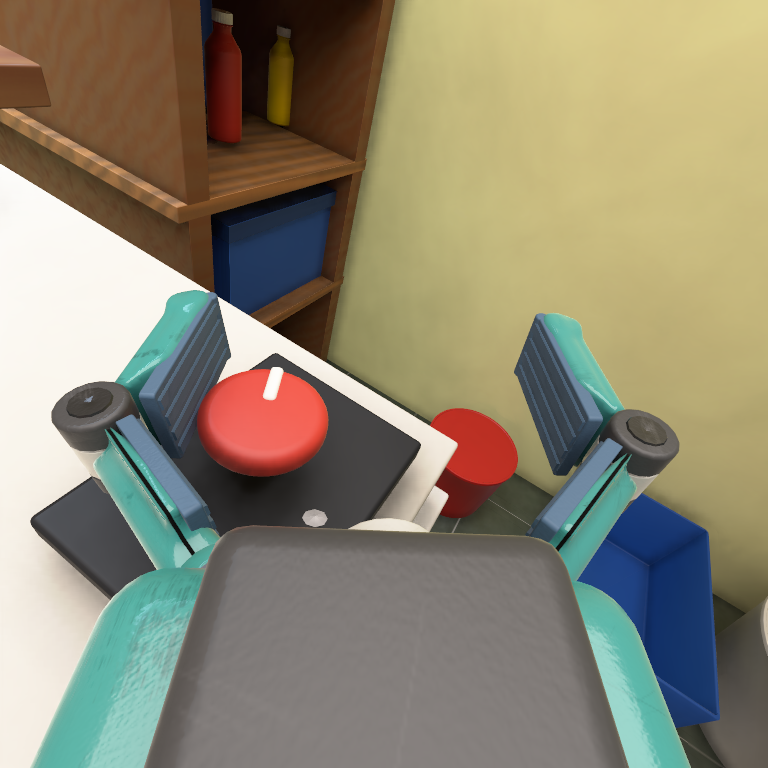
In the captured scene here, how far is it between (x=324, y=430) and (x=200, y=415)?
0.033 metres

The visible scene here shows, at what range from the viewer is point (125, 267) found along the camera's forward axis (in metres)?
0.230

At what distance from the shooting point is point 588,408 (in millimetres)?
100

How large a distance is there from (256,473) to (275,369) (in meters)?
0.033

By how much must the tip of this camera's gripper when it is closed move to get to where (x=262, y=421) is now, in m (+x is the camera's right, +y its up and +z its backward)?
(-0.031, -0.027, 0.022)

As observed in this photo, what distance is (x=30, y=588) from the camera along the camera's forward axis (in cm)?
11.8

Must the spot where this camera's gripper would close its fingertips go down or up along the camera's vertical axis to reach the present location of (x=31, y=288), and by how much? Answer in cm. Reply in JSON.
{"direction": "up", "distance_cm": 3.0}

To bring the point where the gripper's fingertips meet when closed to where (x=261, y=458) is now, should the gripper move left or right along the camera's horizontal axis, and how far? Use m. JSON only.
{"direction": "left", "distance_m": 0.029}

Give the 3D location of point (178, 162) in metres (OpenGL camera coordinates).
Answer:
(-0.328, 0.353, -0.663)

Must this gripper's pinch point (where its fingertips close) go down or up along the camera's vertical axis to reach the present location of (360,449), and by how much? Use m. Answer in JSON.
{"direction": "down", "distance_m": 0.041}

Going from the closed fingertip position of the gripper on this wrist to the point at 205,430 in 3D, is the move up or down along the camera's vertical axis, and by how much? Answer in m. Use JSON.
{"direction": "down", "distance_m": 0.029}

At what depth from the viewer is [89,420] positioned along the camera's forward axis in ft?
0.280

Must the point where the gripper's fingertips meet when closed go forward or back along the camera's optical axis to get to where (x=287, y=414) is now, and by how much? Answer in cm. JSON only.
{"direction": "back", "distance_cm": 1.9}

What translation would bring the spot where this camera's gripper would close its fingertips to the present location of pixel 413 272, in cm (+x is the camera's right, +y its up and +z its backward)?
(8.9, 31.0, -108.2)

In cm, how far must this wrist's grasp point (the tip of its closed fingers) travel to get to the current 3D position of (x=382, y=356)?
132.0

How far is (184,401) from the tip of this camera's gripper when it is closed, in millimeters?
61

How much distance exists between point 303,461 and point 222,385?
0.032 m

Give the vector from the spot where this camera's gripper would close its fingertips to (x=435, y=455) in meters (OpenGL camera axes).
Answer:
(0.025, -0.049, -0.052)

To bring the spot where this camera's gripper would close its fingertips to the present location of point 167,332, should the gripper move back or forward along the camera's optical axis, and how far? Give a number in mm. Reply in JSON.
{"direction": "back", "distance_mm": 28}

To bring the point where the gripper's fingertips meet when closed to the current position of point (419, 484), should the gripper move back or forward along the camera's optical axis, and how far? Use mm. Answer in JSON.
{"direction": "forward", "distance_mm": 39}
